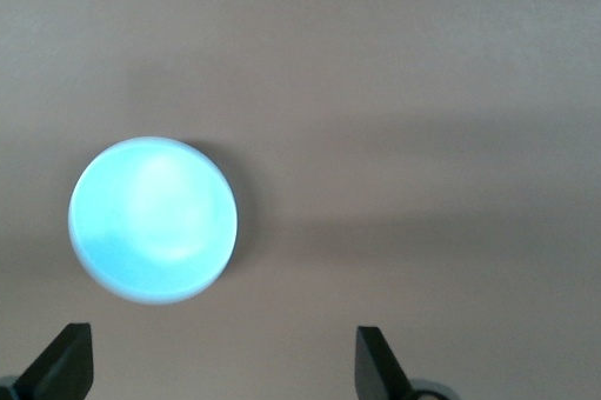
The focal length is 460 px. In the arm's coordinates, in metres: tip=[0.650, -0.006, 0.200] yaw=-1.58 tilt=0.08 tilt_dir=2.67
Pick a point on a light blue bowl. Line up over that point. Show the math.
Light blue bowl: at (152, 204)
Going straight down, the gripper lands at: (250, 200)
Error right in the image ≈ -0.077 m
Error up in the image ≈ -0.002 m
Image right, in the arm's axes = (cos(yaw), sin(yaw)) = (cos(-1.58), sin(-1.58)) = (-0.009, -1.000)
Image up, in the arm's axes = (-sin(yaw), cos(yaw)) = (1.000, -0.009)
Move = error right × image right + error up × image up = -0.077 × (-0.009, -1.000) + (-0.002) × (1.000, -0.009) = (-0.001, 0.077) m
Goal = tip + move = (0.650, -0.006) + (-0.001, 0.077) = (0.649, 0.071) m
Distance to move = √((-0.001)² + 0.077²) = 0.077 m
Lined up before moving (within 0.02 m)? 0.077 ≥ 0.02, so no
